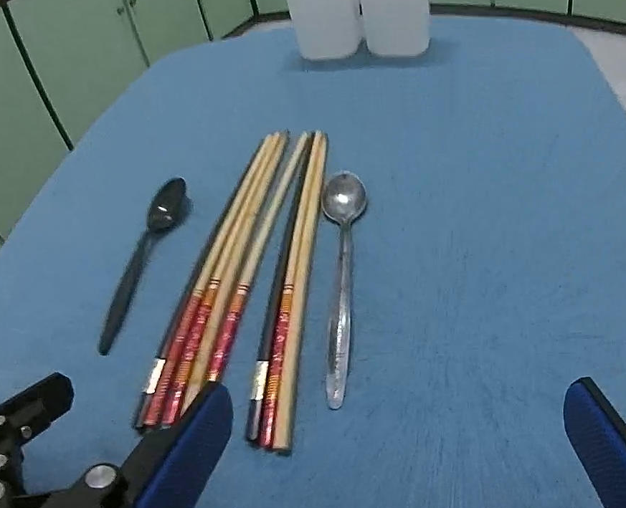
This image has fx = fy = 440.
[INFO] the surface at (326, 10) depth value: 402 millimetres
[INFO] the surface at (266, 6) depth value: 2214 millimetres
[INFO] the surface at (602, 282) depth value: 196 millimetres
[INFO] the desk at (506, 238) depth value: 232 millimetres
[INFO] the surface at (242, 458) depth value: 185 millimetres
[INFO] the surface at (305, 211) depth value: 275 millimetres
